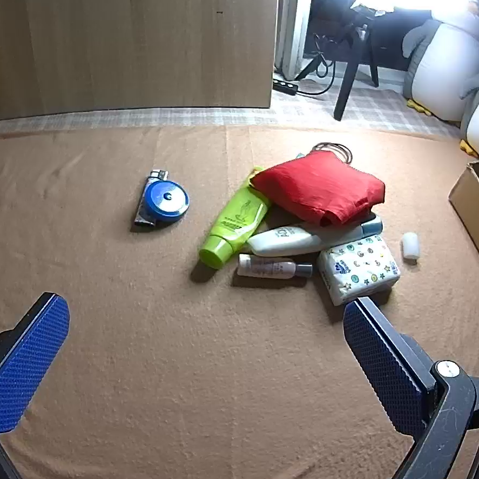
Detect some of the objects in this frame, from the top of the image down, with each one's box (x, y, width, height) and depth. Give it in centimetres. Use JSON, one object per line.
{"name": "red fabric pouch", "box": [251, 150, 134, 76], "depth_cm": 32.2}
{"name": "green tube", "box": [199, 167, 72, 102], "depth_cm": 35.0}
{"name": "blue tape measure", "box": [145, 180, 44, 42], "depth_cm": 35.4}
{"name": "white tube", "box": [247, 215, 135, 43], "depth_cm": 30.2}
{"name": "white plastic cap", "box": [401, 232, 19, 32], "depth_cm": 32.1}
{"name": "small white bottle", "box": [238, 254, 75, 26], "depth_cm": 30.2}

